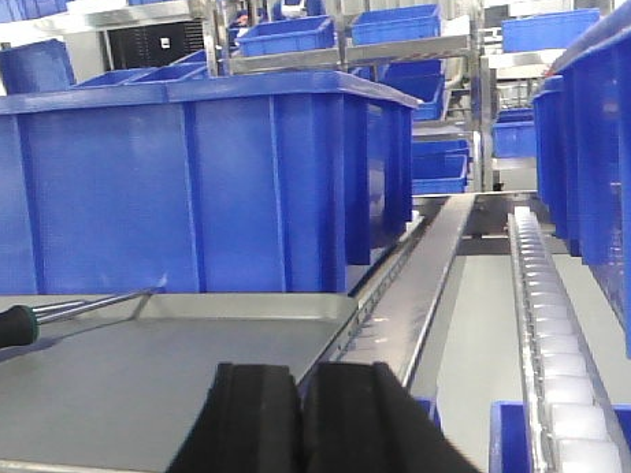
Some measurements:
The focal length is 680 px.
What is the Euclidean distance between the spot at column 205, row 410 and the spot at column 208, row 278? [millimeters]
I'd say 393 mm.

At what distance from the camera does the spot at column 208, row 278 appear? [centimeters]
48.8 cm or so.

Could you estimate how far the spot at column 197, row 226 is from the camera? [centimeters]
Its depth is about 48.1 cm.

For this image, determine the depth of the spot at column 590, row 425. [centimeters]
That's 29.8 cm.

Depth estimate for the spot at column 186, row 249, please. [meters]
Roughly 0.488 m from the viewpoint.

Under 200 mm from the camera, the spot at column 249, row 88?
No

